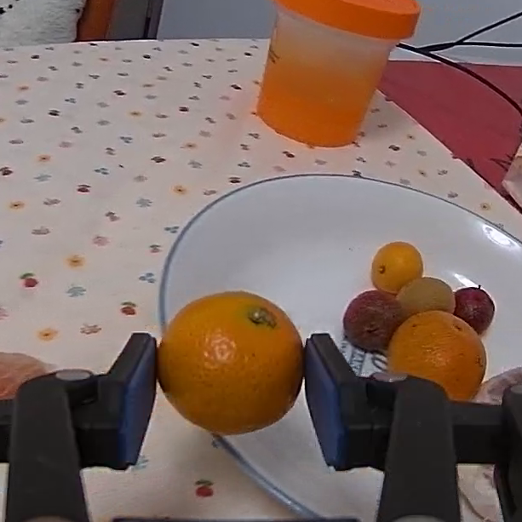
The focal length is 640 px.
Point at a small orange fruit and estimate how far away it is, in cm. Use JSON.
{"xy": [398, 261], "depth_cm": 29.2}
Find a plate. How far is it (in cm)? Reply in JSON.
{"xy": [299, 242], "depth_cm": 30.0}
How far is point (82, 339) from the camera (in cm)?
24.6
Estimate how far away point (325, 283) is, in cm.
29.6
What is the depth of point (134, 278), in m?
0.282
